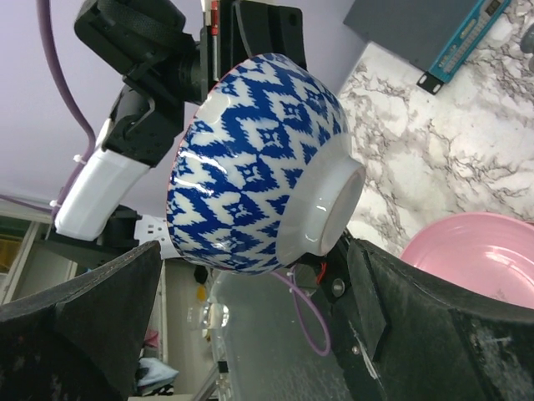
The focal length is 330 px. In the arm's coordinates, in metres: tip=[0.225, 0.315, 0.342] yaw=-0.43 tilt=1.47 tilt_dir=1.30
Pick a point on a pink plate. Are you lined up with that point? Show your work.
Pink plate: pixel (481, 252)
Spot straight below the gripper: (256, 245)
Offset right in the picture ≈ -0.030 m, ignoring height (the point only appears right of the landing spot because of the viewpoint)
Offset up in the picture ≈ 0.059 m, ignoring height (the point only appears below the landing spot because of the viewpoint)
Picture right, in the arm's axes = (cos(yaw), sin(yaw)) = (cos(-0.43), sin(-0.43)) = (0.909, -0.417)
Picture up, in the arm's axes = (-sin(yaw), cos(yaw)) = (0.417, 0.909)
Move = offset right × picture right + offset up × picture up = -0.030 × (0.909, -0.417) + 0.059 × (0.417, 0.909) = (-0.003, 0.066) m
New position = tip + move = (0.225, 0.315) + (-0.003, 0.066) = (0.222, 0.381) m
Distance to move = √((-0.003)² + 0.066²) = 0.066 m
Lined up (within 0.02 m)? 0.066 ≥ 0.02, so no
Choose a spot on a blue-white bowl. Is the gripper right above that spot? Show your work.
Blue-white bowl: pixel (265, 185)
Spot straight below the gripper: (256, 245)
Offset right in the picture ≈ 0.033 m
Offset up in the picture ≈ 0.010 m
Picture right, in the arm's axes = (cos(yaw), sin(yaw)) = (cos(-0.43), sin(-0.43)) = (0.909, -0.417)
Picture up, in the arm's axes = (-sin(yaw), cos(yaw)) = (0.417, 0.909)
Move = offset right × picture right + offset up × picture up = 0.033 × (0.909, -0.417) + 0.010 × (0.417, 0.909) = (0.034, -0.005) m
New position = tip + move = (0.225, 0.315) + (0.034, -0.005) = (0.259, 0.310) m
Distance to move = √(0.034² + (-0.005)²) = 0.034 m
Lined up (within 0.02 m)? 0.034 ≥ 0.02, so no
